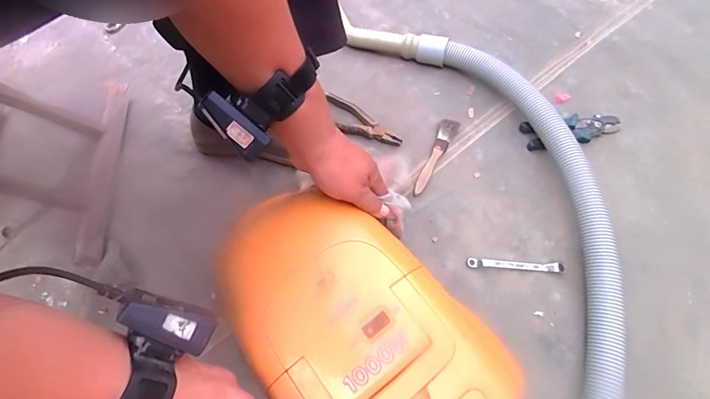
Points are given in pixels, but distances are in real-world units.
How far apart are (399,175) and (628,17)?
0.598 meters

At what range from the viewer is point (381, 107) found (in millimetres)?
693

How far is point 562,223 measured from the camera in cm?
59.4

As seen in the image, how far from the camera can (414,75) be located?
721mm

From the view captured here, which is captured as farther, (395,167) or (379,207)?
(395,167)

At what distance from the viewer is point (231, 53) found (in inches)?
12.62

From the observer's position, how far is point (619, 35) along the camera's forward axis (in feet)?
2.453

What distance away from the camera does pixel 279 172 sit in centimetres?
65.2

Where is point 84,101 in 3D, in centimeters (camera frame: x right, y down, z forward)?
(-50.1, -18.2, 72.0)

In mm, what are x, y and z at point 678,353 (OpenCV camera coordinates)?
(422, 201, 509)

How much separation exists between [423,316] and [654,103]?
0.624 meters

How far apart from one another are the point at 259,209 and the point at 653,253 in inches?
22.44

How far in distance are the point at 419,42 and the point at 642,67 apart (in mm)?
410

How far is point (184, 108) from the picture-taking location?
27.75 inches

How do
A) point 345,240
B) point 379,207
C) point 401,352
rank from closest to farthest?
point 401,352, point 345,240, point 379,207

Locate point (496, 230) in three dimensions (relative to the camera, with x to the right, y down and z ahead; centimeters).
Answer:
(21.7, 4.7, 59.5)

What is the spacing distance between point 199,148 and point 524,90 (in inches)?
21.60

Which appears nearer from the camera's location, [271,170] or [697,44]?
[271,170]

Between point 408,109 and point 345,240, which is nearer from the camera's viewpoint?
point 345,240

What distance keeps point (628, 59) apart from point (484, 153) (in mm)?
344

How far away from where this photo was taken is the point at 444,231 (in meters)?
0.592

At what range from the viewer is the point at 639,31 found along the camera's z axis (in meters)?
0.757

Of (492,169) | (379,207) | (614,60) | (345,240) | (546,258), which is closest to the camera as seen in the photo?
(345,240)
